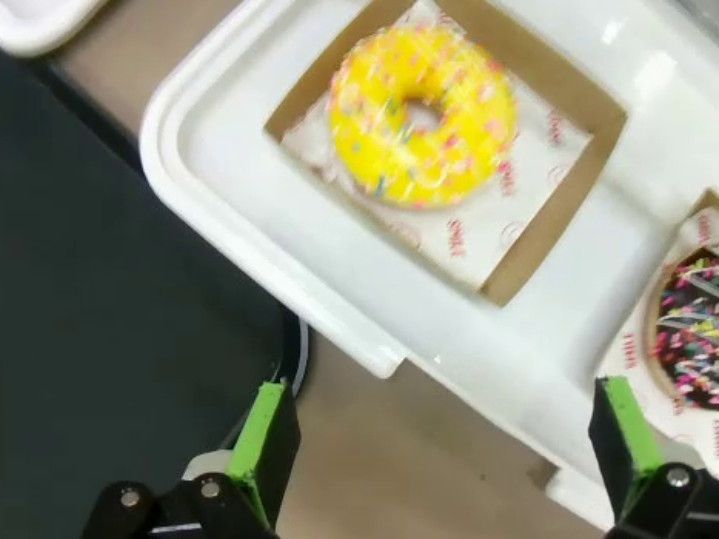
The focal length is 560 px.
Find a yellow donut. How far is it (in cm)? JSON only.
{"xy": [407, 164], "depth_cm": 25.4}
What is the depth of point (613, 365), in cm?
28.0
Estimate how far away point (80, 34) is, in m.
0.281
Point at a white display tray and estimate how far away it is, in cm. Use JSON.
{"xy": [30, 5], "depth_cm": 26.9}
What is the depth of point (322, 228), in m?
0.275
